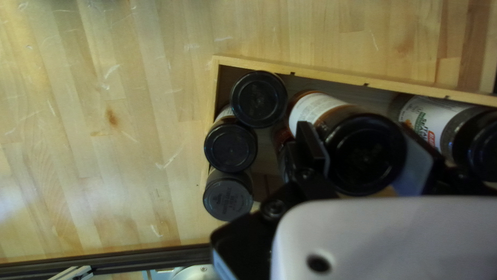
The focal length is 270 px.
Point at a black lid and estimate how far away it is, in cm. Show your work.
Position in the image: (259, 96)
Endpoints: (253, 127), (263, 71)
Size in the image = √((263 − 253)² + (127 − 71)²) = 57 px
True size ≈ 4.3 cm
Depth = focal length × true size ÷ size in the image = 270 × 4.3 ÷ 57 = 20.4 cm
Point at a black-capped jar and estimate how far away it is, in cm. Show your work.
Position in the image: (228, 200)
Endpoints: (204, 192), (252, 197)
Size in the image = √((252 − 204)² + (197 − 192)²) = 48 px
True size ≈ 4.1 cm
Depth = focal length × true size ÷ size in the image = 270 × 4.1 ÷ 48 = 23.1 cm
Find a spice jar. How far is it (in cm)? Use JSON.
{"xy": [454, 124], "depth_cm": 22.4}
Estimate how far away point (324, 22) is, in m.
0.302
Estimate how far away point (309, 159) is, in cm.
13.3
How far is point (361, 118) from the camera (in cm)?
13.9
